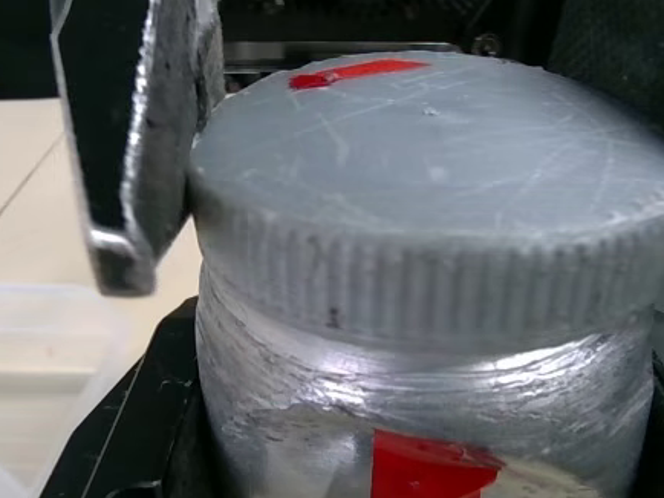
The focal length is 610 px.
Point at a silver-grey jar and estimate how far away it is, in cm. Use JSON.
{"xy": [384, 452], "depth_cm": 5.6}
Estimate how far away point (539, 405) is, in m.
0.06
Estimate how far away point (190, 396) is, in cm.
6.6
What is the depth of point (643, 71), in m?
0.07
